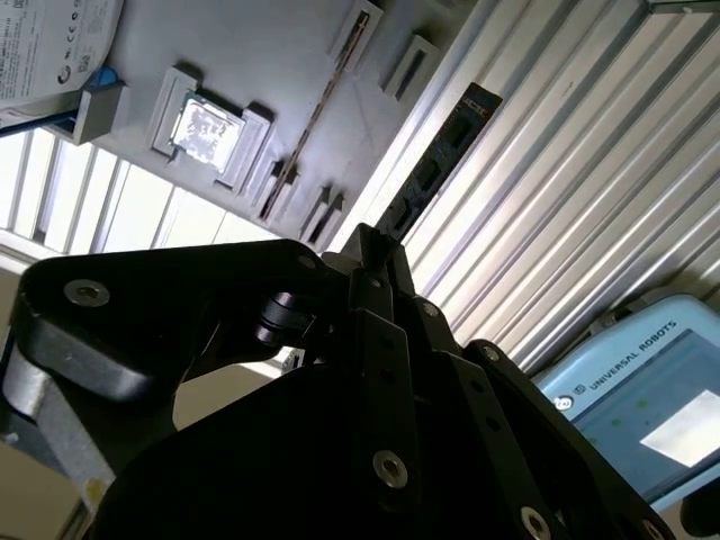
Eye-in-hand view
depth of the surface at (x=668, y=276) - 34.4 centimeters.
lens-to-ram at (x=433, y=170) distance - 13.6 centimeters.
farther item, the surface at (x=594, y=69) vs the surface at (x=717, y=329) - The surface at (x=717, y=329).
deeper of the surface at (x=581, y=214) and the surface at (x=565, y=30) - The surface at (x=581, y=214).
